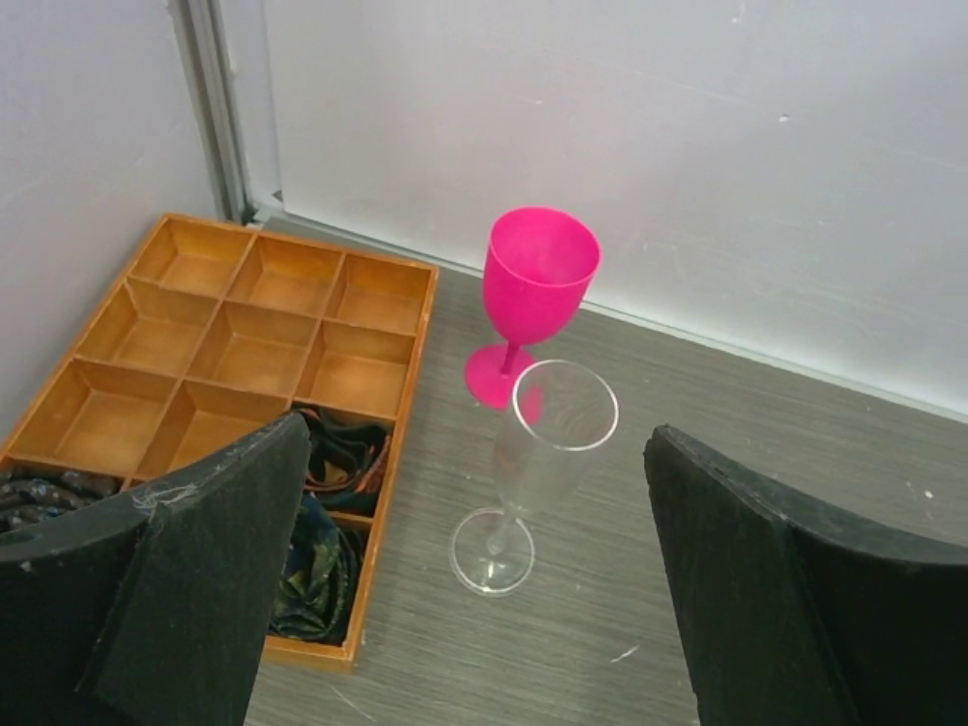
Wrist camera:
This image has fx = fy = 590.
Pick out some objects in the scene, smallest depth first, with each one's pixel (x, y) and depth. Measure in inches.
clear champagne flute: [560, 416]; 12.9 in
dark folded cloth: [316, 587]; 14.0 in
dark folded cloth: [27, 495]; 14.3 in
dark folded cloth: [347, 463]; 17.1 in
wooden compartment tray: [210, 331]; 19.1 in
pink goblet: [542, 262]; 19.2 in

